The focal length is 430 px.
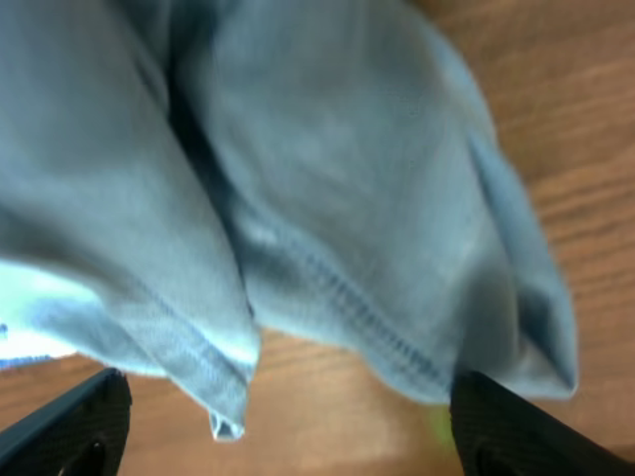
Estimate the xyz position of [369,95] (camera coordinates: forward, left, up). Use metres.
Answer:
(0.083, -0.010, 0.027)

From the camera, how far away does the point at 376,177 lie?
3.48 inches

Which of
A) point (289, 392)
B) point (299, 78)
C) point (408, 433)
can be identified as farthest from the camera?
point (408, 433)

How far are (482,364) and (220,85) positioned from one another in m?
0.084

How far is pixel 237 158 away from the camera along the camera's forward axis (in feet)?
0.281

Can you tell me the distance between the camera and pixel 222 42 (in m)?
0.076

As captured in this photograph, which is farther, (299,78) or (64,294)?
(64,294)

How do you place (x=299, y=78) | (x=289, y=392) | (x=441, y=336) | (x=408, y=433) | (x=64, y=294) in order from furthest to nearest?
(x=408, y=433) → (x=289, y=392) → (x=64, y=294) → (x=441, y=336) → (x=299, y=78)

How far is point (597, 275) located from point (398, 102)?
4.50 inches

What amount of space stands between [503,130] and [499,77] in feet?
0.049

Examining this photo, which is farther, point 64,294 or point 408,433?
point 408,433

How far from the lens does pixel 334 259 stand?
93 millimetres

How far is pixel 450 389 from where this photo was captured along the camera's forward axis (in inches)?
4.17

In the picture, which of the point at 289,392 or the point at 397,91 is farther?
the point at 289,392

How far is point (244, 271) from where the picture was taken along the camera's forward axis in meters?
0.105

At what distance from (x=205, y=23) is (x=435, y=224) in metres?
0.060

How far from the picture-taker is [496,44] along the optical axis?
10.4 centimetres

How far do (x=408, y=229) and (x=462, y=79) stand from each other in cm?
3.9

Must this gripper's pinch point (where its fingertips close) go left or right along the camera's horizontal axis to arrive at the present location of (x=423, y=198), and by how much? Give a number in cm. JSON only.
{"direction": "right", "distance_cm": 2.8}

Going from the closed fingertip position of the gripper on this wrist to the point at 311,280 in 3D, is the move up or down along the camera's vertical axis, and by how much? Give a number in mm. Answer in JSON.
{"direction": "up", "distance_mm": 25}

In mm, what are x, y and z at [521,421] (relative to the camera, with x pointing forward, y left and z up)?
(71, -33, -30)

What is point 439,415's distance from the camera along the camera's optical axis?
20.6 cm

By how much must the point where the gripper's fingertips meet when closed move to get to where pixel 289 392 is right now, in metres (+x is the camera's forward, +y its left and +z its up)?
(0.093, 0.006, -0.033)

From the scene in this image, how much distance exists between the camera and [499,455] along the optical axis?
0.078 m

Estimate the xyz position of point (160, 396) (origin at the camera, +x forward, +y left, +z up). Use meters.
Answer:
(0.184, 0.069, -0.070)

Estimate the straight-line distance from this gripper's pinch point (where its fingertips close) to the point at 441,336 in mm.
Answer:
37
